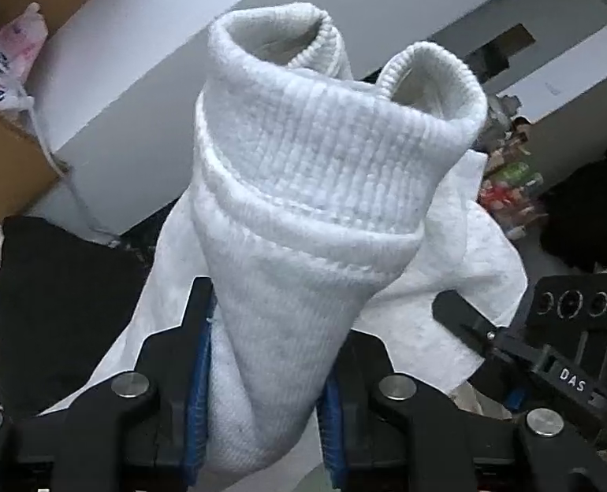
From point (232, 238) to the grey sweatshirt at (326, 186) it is 1.7 cm.
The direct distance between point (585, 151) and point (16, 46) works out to 285.8 cm.
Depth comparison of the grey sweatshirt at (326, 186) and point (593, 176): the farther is point (593, 176).
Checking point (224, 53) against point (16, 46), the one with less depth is point (224, 53).
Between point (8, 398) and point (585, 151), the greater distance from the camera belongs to point (585, 151).
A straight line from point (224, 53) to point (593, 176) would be 302.3 cm long.
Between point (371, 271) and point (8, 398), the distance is 64.0 cm.
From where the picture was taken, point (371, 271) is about 7.5 cm away.
